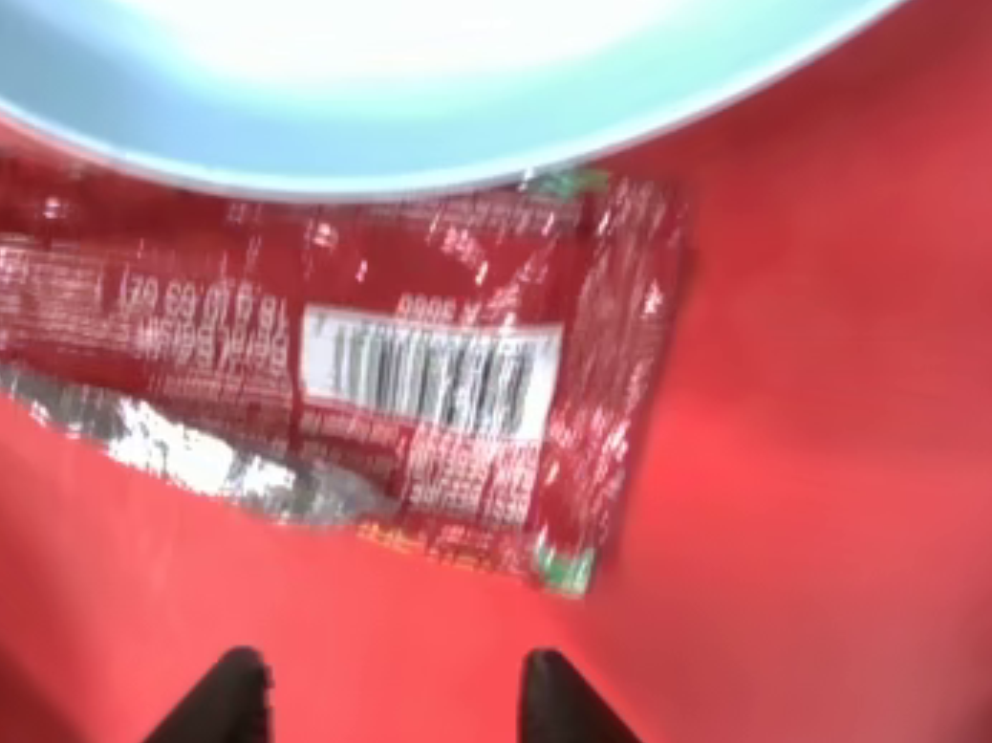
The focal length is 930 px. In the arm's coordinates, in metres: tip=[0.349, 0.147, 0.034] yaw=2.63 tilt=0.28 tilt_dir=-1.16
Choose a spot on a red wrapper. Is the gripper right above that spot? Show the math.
Red wrapper: at (405, 339)
Spot straight below the gripper: (450, 538)
Error right in the picture ≈ -0.006 m
Error up in the picture ≈ 0.029 m
Picture right, in the arm's axes = (cos(yaw), sin(yaw)) = (cos(2.63), sin(2.63)) = (-0.872, 0.490)
Picture up, in the arm's axes = (-sin(yaw), cos(yaw)) = (-0.490, -0.872)
Move = error right × picture right + error up × picture up = -0.006 × (-0.872, 0.490) + 0.029 × (-0.490, -0.872) = (-0.009, -0.028) m
Goal = tip + move = (0.349, 0.147) + (-0.009, -0.028) = (0.340, 0.119) m
Length of the move = √((-0.009)² + (-0.028)²) = 0.029 m
Lined up (within 0.02 m)? 0.029 ≥ 0.02, so no
